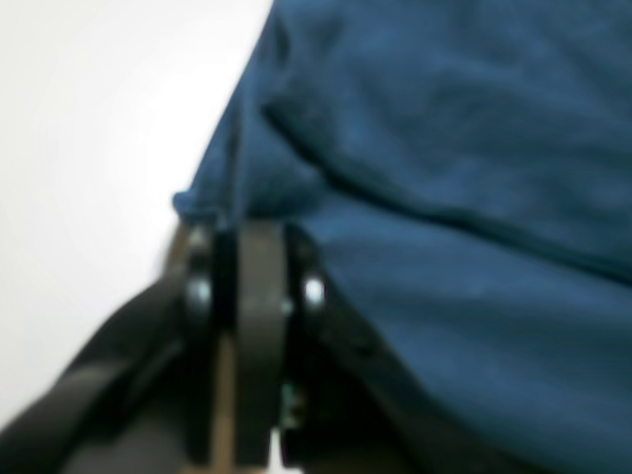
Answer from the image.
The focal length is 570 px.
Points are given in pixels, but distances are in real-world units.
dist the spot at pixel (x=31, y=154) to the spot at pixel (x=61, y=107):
17mm.
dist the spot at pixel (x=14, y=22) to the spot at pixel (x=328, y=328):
143mm.
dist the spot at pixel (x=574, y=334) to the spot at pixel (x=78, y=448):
145mm.
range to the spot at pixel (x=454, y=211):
170mm.
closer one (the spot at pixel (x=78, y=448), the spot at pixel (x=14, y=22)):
The spot at pixel (x=78, y=448).
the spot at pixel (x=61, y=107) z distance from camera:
161mm.
